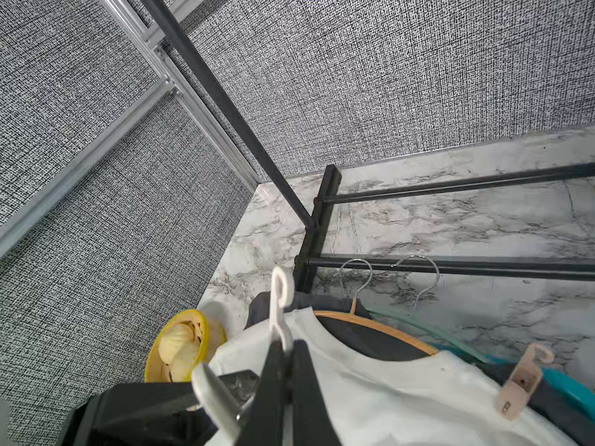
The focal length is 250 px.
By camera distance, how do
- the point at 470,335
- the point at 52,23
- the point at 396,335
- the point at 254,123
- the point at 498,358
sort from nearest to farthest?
the point at 396,335, the point at 498,358, the point at 470,335, the point at 52,23, the point at 254,123

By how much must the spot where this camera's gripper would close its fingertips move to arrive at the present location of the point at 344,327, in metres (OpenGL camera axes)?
(0.062, -0.075, -0.225)

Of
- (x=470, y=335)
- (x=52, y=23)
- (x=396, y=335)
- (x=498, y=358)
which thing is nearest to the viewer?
(x=396, y=335)

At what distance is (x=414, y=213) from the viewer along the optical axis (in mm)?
523

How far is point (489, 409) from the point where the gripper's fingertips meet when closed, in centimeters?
23.1

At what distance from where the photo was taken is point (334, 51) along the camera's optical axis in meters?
0.509

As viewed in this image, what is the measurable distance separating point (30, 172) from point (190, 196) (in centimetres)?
33.3

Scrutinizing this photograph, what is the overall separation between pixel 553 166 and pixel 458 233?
7.46 inches

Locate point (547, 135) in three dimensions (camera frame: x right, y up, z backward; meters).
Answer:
(0.466, 0.153, -0.481)

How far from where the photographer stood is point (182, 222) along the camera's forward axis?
2.306 ft

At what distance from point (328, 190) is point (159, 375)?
54.8 centimetres

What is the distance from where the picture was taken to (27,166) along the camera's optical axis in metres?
0.448

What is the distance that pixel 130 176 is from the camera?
59.6 centimetres

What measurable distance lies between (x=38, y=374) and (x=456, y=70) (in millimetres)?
933

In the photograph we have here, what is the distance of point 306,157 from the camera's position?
0.754 meters

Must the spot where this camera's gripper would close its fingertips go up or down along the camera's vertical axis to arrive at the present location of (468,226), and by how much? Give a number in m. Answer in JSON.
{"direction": "up", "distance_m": 0.044}

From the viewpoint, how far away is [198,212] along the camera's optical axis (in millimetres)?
746

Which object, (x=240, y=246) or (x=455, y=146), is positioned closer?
(x=455, y=146)

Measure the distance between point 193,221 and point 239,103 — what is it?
13.71 inches

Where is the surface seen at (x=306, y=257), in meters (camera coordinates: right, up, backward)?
(0.018, -0.068, -0.534)

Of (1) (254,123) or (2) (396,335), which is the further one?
(1) (254,123)

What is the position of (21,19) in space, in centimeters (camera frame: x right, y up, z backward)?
(-52.4, 36.0, -44.1)

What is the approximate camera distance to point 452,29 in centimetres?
41.6

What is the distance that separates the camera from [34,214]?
435mm

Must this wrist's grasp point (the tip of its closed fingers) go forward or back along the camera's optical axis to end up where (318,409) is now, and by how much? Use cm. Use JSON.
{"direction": "back", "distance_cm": 3.2}

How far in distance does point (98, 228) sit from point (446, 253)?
0.710m

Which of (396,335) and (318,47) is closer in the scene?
(396,335)
